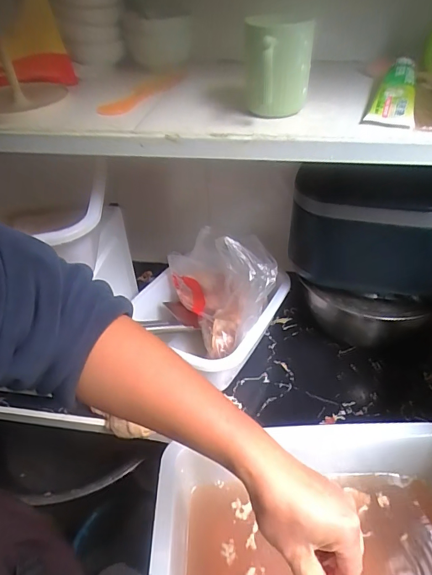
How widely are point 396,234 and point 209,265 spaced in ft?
1.059

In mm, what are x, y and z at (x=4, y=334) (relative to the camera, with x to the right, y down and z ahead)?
(-148, 33, 290)

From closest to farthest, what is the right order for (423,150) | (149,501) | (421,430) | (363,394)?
(423,150) → (421,430) → (363,394) → (149,501)

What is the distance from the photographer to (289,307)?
869mm

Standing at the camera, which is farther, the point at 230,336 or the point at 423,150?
the point at 230,336

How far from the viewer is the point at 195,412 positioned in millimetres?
351

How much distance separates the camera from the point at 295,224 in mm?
641

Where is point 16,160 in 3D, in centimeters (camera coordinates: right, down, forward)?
(-31.0, -19.8, 64.5)

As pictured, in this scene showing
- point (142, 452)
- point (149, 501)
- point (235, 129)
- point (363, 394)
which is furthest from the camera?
point (149, 501)

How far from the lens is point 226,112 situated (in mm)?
473

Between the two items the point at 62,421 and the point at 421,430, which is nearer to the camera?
the point at 421,430

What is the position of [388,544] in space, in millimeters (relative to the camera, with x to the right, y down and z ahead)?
(211, 316, 507)

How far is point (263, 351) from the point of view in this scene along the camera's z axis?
81.4cm

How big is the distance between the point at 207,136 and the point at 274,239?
0.598 meters

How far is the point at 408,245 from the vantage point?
59.6 cm

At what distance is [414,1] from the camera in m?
0.406

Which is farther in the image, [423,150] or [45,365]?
[423,150]

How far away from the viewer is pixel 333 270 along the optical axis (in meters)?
0.674

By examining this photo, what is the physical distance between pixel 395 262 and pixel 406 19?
31.9 cm

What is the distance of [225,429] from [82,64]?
0.571m

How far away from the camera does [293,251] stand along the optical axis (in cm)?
68.3

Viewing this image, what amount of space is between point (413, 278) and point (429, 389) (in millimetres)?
210

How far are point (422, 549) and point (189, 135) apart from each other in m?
0.558
